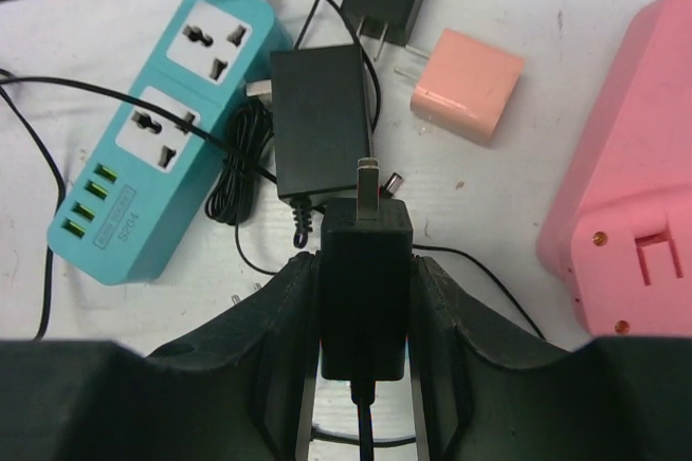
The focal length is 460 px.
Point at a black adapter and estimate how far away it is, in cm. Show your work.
Position in the image: (322, 117)
Opposite edges: (274, 148), (370, 143)
Apparent span = sqrt((370 - 274)^2 + (148 - 143)^2) = 96 px
Real span ≈ 4.4 cm
Depth = focal length * real span / apparent span = 460 * 4.4 / 96 = 21.1 cm
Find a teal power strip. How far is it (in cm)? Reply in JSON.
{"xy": [166, 128], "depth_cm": 22.3}
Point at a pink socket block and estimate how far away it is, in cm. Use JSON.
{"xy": [690, 112], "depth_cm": 18.8}
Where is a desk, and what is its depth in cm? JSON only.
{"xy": [563, 17], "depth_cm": 23.9}
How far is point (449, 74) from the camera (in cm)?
21.5
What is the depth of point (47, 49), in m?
0.267
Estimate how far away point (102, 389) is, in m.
0.036
